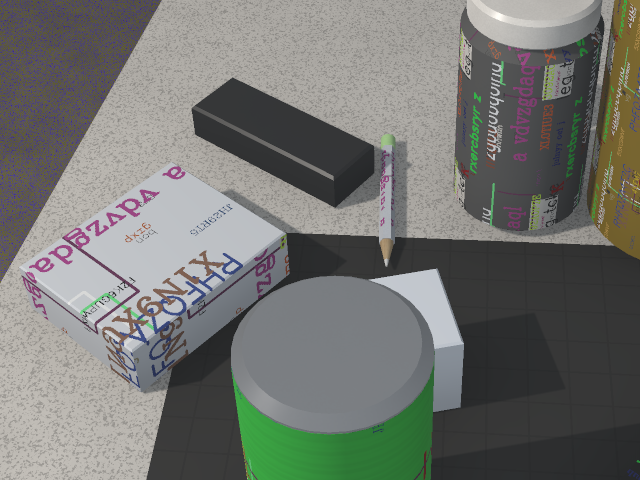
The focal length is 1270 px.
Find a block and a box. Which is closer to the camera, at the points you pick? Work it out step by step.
Block: at (284, 141), depth ≈ 63.5 cm
Box: at (156, 273), depth ≈ 56.2 cm
Comparison: 56.2 < 63.5
Closer to the camera: box
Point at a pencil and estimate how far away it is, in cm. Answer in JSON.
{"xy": [387, 196], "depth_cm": 62.3}
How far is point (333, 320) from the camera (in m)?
0.413
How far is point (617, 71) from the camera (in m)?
0.541
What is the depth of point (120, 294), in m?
0.554
